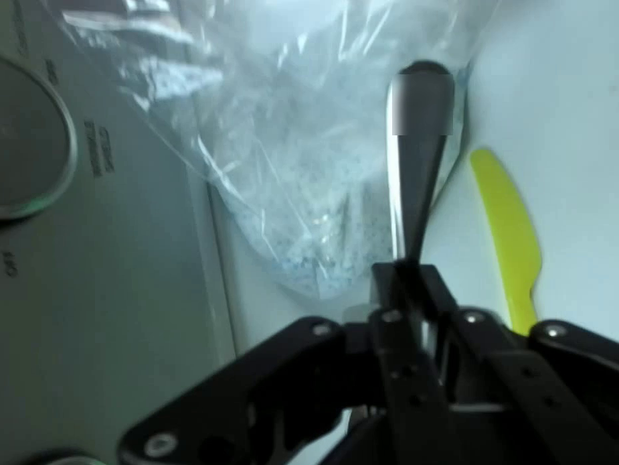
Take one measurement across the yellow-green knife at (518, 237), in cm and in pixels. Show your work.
Real span ≈ 2.3 cm
Edge pixels: (493, 244), (535, 233)
Span in pixels = √((535 - 493)² + (244 - 233)²) = 43 px
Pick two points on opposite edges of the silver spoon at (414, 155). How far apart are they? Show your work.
Real span ≈ 6.8 cm
Edge pixels: (401, 260), (426, 61)
Span in pixels = √((426 - 401)² + (260 - 61)²) = 201 px
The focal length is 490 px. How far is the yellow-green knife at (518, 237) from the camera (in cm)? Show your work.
Depth = focal length × real span / span in pixels = 490 × 2.3 / 43 = 26.2 cm
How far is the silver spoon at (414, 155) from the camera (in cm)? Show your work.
Depth = focal length × real span / span in pixels = 490 × 6.8 / 201 = 16.6 cm
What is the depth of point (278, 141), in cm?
25.9
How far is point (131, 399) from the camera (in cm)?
23.2
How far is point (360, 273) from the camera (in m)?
0.261
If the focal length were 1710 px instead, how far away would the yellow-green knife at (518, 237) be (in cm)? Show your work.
Depth = focal length × real span / span in pixels = 1710 × 2.3 / 43 = 91.5 cm
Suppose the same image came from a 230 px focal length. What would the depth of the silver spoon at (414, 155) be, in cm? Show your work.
Depth = focal length × real span / span in pixels = 230 × 6.8 / 201 = 7.8 cm
